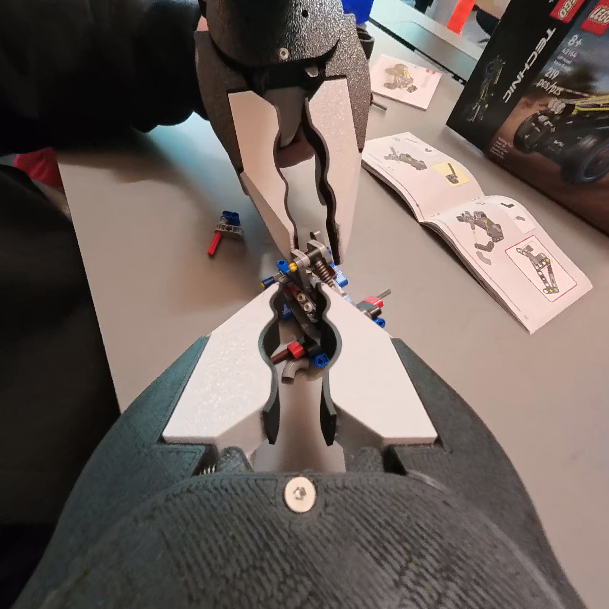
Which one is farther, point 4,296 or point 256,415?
point 4,296

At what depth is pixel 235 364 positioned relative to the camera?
0.08 meters

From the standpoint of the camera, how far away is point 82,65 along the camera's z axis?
0.694 ft

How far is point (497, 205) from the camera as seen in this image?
274 mm

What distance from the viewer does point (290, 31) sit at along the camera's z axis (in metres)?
0.14

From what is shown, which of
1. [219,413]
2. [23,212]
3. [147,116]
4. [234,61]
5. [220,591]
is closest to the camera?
[220,591]

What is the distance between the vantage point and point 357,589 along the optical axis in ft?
0.13

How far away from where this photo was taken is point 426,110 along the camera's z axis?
39.0 centimetres

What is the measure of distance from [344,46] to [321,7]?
0.02 meters

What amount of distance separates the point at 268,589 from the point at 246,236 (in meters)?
0.22

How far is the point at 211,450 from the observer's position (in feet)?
0.20

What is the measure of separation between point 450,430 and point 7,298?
239 millimetres

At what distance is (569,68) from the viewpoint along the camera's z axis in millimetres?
259

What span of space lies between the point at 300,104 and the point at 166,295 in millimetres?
160

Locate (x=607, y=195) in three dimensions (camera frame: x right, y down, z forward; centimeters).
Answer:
(30.8, -11.0, 27.8)

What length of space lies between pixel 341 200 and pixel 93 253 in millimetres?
189

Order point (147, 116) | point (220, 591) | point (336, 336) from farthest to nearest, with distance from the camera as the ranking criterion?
point (147, 116) > point (336, 336) > point (220, 591)

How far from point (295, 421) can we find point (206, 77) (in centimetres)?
20.0

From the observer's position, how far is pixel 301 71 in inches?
6.05

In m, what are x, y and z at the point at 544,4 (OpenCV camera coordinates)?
(0.222, -0.276, 0.255)

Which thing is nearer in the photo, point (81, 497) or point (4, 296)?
point (81, 497)

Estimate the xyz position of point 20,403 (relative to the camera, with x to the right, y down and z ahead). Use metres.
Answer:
(-0.158, 0.056, 0.145)

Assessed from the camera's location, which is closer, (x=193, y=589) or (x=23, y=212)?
(x=193, y=589)
